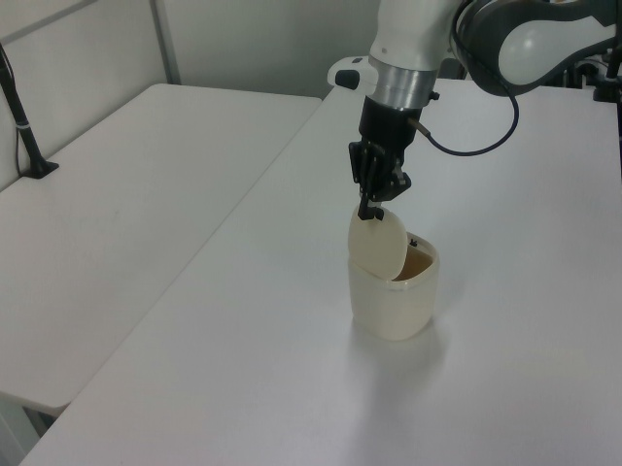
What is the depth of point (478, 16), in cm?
63.4
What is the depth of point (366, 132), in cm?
75.5
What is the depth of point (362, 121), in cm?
76.3
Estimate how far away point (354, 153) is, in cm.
83.6
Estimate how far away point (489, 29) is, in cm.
60.9
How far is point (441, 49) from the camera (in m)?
0.703
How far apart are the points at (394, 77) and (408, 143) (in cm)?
9.6
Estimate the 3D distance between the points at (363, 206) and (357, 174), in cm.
4.6
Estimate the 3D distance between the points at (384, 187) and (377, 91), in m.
0.128
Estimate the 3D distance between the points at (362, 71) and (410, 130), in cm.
9.7
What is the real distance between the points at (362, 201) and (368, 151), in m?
0.075
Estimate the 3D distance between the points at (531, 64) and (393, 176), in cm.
22.3
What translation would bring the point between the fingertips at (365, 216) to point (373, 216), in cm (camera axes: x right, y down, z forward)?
1.0, -0.1, -1.5
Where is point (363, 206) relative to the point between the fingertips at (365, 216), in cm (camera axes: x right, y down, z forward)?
-0.5, -1.4, -2.1
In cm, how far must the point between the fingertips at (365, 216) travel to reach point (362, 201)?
2.9
